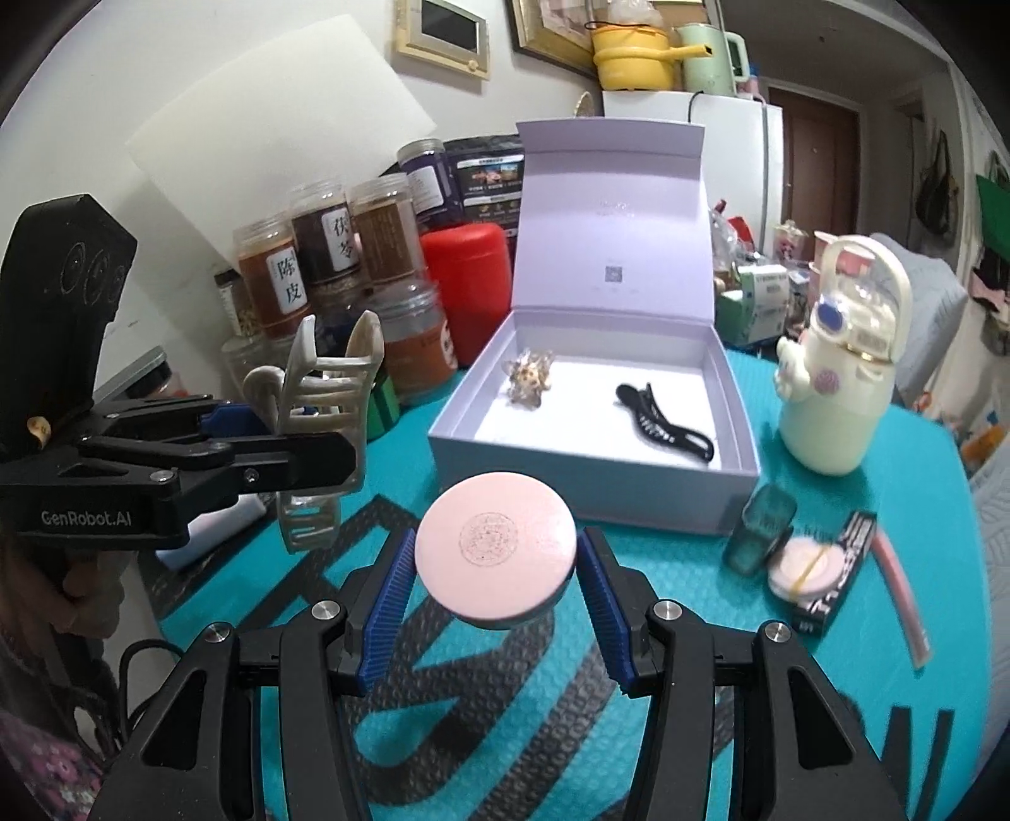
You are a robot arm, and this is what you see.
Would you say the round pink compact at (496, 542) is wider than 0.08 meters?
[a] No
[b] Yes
a

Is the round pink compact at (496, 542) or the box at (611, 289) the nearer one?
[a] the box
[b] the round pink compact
b

